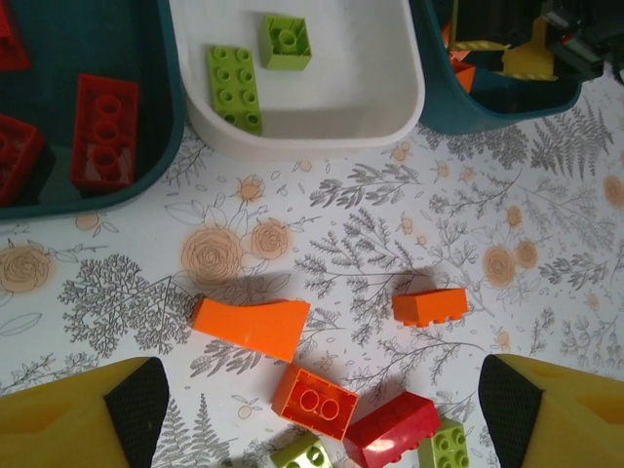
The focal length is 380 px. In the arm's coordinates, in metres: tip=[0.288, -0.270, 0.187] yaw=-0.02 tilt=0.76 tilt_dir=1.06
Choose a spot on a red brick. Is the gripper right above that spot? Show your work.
Red brick: at (395, 429)
Spot straight below the gripper: (222, 339)
Gap right in the picture ≈ 0.116 m
Gap up in the picture ≈ -0.064 m
Picture right, in the arm's axes = (cos(yaw), sin(yaw)) = (cos(-0.02), sin(-0.02)) = (1.000, -0.020)
Picture up, in the arm's axes = (-sin(yaw), cos(yaw)) = (0.020, 1.000)
Move = gap right × picture right + gap up × picture up = 0.116 × (1.000, -0.020) + (-0.064) × (0.020, 1.000) = (0.115, -0.066) m
Target = tip + move = (0.288, -0.270) + (0.115, -0.066) = (0.403, -0.336) m
Length of the move = √(0.115² + (-0.066)²) = 0.133 m
Lined up (within 0.02 m)? 0.133 ≥ 0.02, so no
